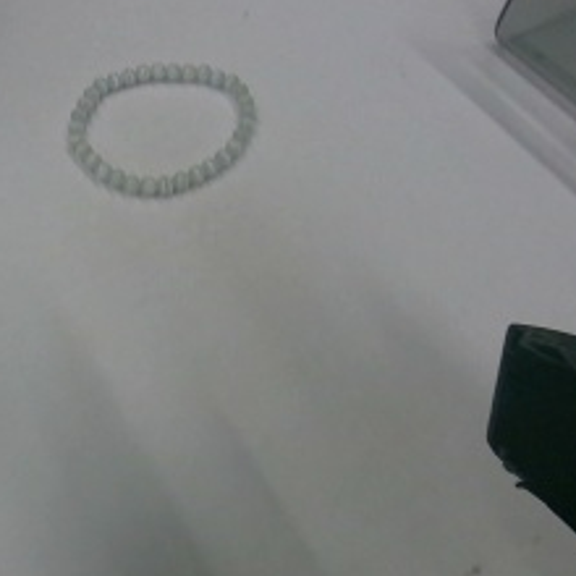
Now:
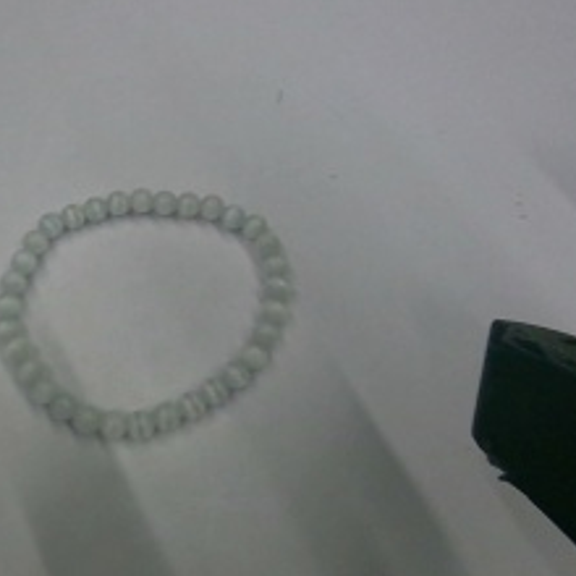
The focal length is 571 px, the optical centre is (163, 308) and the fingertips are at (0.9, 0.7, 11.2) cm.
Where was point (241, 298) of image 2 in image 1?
[223, 122]
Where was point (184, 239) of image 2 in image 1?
[186, 93]
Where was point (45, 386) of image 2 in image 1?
[102, 168]
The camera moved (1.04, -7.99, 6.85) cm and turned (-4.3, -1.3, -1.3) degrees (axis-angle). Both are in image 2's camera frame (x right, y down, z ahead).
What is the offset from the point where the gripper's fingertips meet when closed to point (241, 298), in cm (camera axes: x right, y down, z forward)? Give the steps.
In image 1: (223, 122)
Lens distortion: small
With the camera's turn undone = (223, 122) rotated by (4.3, 1.3, 1.3) degrees = (243, 74)
Shift in y = 74 - 298 = -224 px
Pixels from centre = 74 - 308 = -234 px
Depth = (focal length × move down - pixels from centre × move ahead) / shift = (571 × (-7.99) - (-234) × 6.85) / (-224) = (-4562.29 - (-1602.9)) / (-224) = -2959.39 / (-224) = 13.2 cm
Right of the camera = (x - centre x) × depth / focal length = (241 - 163) × 13.2 / 571 = 1.8 cm
Down from the camera = (y - centre y) × depth / focal length = (298 - 308) × 13.2 / 571 = -0.2 cm
From the fingertips = (right, down, depth) - fingertips = (1.8, -0.2, 13.2) - (0.9, 0.7, 11.2) = (0.9, -0.9, 2.0) cm
Would the fingertips close on that exact spot? no
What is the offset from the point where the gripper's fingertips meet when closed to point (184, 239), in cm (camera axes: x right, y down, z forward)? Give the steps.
In image 1: (186, 93)
Lens distortion: small
With the camera's turn undone = (186, 93) rotated by (4.3, 1.3, 1.3) degrees = (205, 43)
Shift in y = 43 - 239 = -196 px
Pixels from centre = 43 - 308 = -265 px
Depth = (focal length × move down - pixels from centre × move ahead) / shift = (571 × (-7.99) - (-265) × 6.85) / (-196) = (-4562.29 - (-1815.25)) / (-196) = -2747.04 / (-196) = 14.0 cm
Right of the camera = (x - centre x) × depth / focal length = (184 - 163) × 14.0 / 571 = 0.5 cm
Down from the camera = (y - centre y) × depth / focal length = (239 - 308) × 14.0 / 571 = -1.7 cm
From the fingertips = (right, down, depth) - fingertips = (0.5, -1.7, 14.0) - (0.9, 0.7, 11.2) = (-0.4, -2.4, 2.8) cm
Would the fingertips close on that exact spot? no
